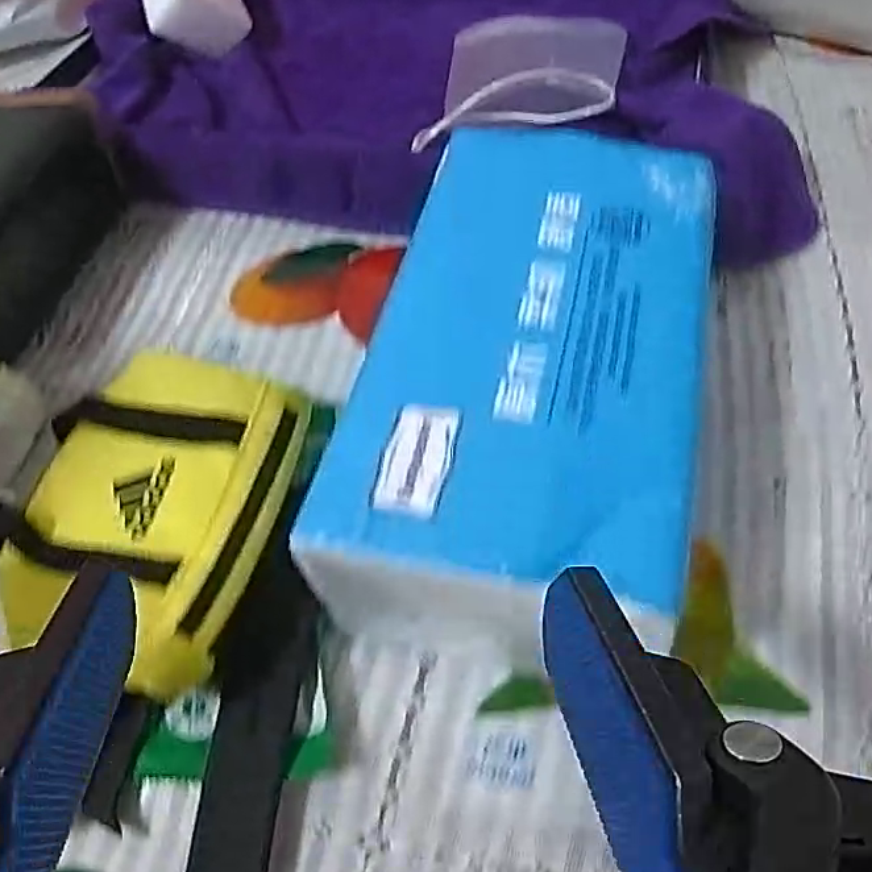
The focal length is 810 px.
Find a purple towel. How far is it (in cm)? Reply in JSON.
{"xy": [390, 96], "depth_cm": 37.4}
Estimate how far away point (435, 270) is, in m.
0.217
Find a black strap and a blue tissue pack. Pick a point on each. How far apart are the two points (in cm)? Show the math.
Black strap: at (245, 794), depth ≈ 18.3 cm
Blue tissue pack: at (522, 373), depth ≈ 18.7 cm
Gap in the image plane ≈ 12.4 cm
Depth gap = 18.7 - 18.3 = 0.4 cm
Distance = sqrt(gap in the image plane^2 + depth gap^2) = sqrt(12.4^2 + 0.4^2) = 12.4 cm
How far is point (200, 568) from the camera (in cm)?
19.8
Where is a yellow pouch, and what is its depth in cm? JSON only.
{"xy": [179, 505], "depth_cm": 21.7}
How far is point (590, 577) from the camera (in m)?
0.108
